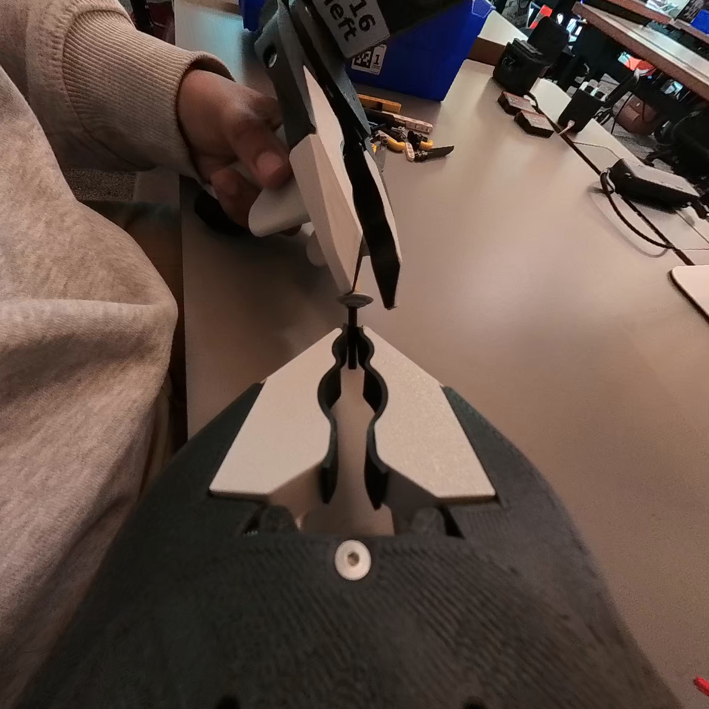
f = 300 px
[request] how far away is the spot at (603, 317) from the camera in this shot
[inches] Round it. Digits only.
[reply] 11
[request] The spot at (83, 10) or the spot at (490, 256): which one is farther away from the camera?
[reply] spot at (490, 256)
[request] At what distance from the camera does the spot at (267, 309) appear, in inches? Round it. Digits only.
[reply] 8
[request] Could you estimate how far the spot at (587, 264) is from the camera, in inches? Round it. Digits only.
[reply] 13
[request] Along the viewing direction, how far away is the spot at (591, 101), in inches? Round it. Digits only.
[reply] 20
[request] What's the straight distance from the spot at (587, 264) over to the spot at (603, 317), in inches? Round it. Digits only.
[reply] 3
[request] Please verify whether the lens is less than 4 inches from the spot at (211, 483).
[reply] Yes
